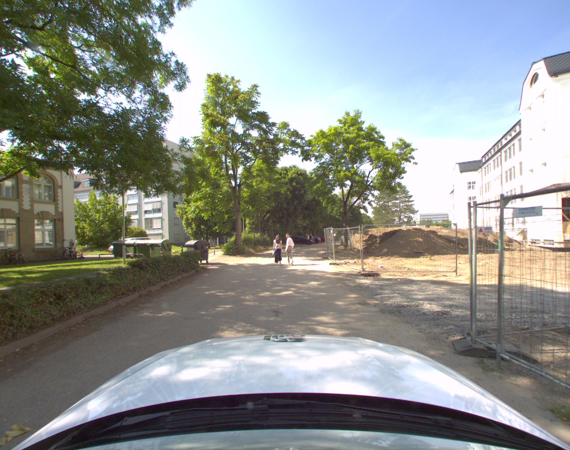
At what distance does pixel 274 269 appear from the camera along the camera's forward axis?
12358 mm

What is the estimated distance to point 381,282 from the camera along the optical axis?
328 inches

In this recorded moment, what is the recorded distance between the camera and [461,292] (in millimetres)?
6935

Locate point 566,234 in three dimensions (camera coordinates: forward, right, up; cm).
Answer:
(2677, 2905, -97)

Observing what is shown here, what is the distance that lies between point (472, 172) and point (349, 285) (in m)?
76.6

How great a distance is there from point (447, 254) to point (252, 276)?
565 inches

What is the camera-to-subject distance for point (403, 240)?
19.7 metres

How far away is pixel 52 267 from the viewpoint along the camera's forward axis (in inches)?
486

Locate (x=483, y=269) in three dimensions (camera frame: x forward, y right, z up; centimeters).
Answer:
(1062, 824, -182)

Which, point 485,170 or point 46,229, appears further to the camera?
point 485,170

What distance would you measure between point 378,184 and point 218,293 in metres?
14.7

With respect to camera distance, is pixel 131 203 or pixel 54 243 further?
pixel 131 203

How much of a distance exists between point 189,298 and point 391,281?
664 centimetres

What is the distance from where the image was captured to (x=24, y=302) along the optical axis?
11.8 ft

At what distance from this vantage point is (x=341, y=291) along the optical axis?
23.4ft

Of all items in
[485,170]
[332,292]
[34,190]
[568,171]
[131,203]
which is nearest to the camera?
[332,292]

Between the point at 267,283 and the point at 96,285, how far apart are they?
4.76 m

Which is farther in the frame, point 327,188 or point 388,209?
point 388,209

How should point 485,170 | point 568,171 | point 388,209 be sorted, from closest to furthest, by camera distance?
point 568,171
point 485,170
point 388,209

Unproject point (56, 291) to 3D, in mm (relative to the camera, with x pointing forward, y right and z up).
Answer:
(4252, -3900, -1126)

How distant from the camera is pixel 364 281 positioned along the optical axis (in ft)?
28.9

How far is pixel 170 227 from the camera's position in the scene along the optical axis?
48.0 metres

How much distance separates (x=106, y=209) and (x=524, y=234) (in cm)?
5636
